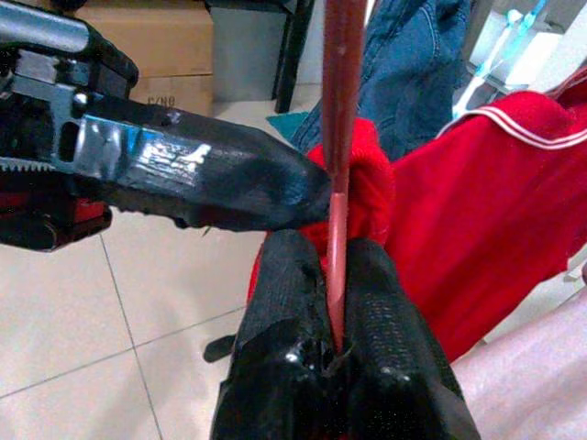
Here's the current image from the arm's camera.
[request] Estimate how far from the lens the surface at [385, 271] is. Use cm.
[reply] The surface at [385, 271] sits about 7.2 centimetres away.
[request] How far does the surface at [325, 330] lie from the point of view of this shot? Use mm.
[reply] It's roughly 61 millimetres from the lens.
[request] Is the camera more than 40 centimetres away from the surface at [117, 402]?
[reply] Yes.
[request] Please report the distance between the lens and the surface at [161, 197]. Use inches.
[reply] Roughly 3.9 inches from the viewpoint.
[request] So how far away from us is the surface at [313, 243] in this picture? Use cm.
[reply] It's 9.0 centimetres away.
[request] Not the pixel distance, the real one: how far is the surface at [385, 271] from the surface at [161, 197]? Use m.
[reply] Looks like 0.062 metres.
